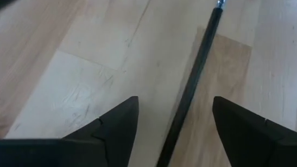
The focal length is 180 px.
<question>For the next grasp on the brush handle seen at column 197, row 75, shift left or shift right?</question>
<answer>Right.</answer>
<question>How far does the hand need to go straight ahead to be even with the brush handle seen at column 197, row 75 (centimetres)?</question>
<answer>2.3 centimetres.</answer>
